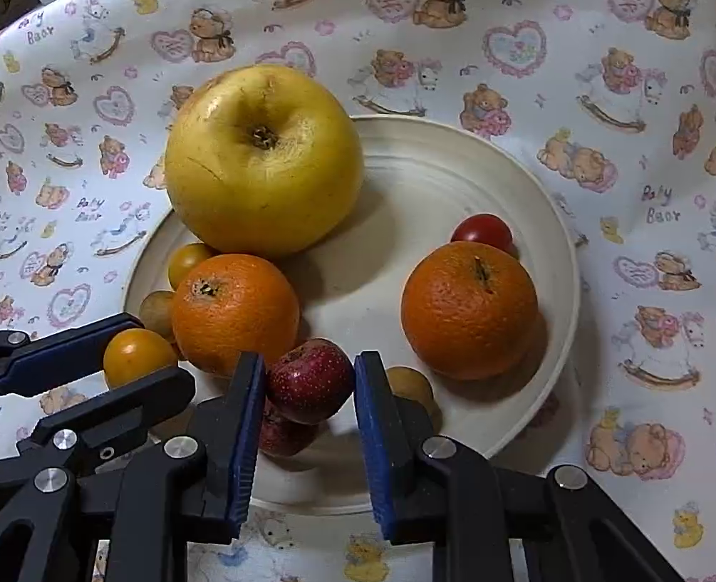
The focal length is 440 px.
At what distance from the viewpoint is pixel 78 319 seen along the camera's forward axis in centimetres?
21.7

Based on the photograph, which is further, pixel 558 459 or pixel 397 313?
pixel 397 313

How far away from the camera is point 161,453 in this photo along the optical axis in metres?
0.07

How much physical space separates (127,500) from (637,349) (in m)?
0.19

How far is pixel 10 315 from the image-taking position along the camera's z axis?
0.755 feet

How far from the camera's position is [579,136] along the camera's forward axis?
21.4 cm

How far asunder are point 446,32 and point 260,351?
0.18 meters

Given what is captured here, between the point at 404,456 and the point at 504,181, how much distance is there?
0.15 metres

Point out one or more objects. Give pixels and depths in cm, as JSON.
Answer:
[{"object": "cream plate", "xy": [453, 155], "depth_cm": 20.9}, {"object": "small orange fruit", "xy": [138, 355], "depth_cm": 13.0}, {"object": "big yellow apple", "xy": [262, 157], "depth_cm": 15.6}, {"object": "small dark red fruit", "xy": [309, 380], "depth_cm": 11.5}]

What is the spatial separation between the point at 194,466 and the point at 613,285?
20.1 centimetres

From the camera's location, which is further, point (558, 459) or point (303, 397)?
point (558, 459)

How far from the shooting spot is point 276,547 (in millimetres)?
139

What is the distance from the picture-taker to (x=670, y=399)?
5.82 inches

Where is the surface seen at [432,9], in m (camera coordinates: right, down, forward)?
(0.043, -0.144, 0.191)

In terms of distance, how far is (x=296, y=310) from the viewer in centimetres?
16.7

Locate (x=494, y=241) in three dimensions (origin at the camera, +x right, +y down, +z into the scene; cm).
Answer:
(5.6, -2.0, 17.3)

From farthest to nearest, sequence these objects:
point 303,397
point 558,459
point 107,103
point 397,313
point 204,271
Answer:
point 107,103 > point 397,313 > point 204,271 > point 558,459 > point 303,397

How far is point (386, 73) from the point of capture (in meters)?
0.23
